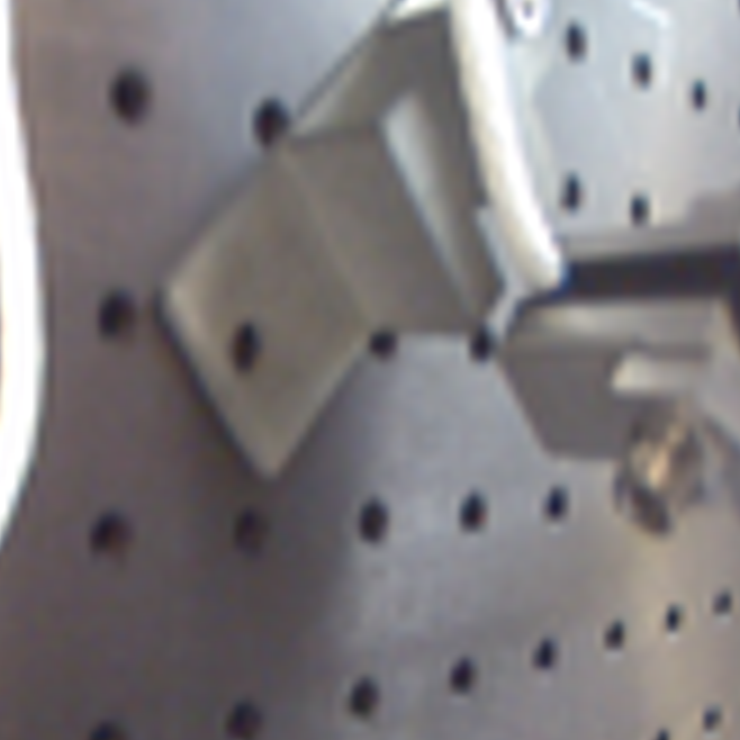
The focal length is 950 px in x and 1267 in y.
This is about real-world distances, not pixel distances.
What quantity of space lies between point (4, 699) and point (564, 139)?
5.37 inches

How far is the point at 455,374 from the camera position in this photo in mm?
179

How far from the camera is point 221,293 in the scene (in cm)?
14.3

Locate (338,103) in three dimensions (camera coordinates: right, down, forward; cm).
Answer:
(-0.5, -3.2, 14.9)

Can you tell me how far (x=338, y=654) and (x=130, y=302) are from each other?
6.0 centimetres

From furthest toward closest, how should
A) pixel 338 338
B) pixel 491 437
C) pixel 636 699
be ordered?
pixel 636 699
pixel 491 437
pixel 338 338

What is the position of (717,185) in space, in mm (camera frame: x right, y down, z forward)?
(90, -36, 234)

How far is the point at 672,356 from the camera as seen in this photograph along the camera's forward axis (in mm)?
109

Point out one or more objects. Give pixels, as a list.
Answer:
- cable [13, 257]

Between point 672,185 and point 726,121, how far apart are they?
0.030 metres

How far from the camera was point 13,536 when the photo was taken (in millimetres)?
128

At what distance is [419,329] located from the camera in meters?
0.152

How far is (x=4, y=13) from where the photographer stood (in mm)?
119

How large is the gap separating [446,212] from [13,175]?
0.201ft

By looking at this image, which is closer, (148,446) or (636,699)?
(148,446)

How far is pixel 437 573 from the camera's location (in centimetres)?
17.9

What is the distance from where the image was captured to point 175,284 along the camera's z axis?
0.453 feet
